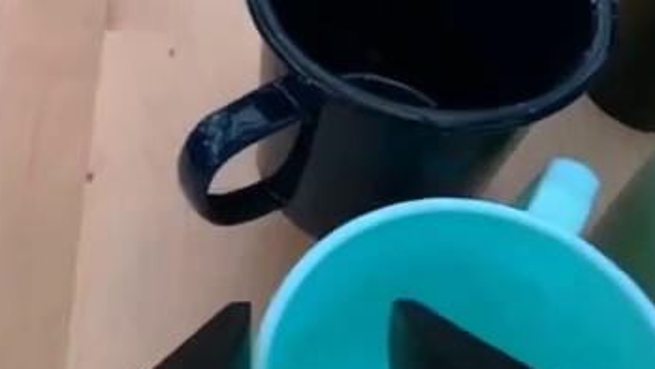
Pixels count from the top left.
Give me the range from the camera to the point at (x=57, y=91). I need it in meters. Around 0.299 m.
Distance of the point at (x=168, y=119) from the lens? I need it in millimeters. Around 300 mm.
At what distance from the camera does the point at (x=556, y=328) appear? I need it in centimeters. Around 13.8 cm.
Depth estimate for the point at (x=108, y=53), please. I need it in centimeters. Around 31.6 cm.
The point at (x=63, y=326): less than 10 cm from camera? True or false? False.
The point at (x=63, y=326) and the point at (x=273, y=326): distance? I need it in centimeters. Around 16.2 cm.
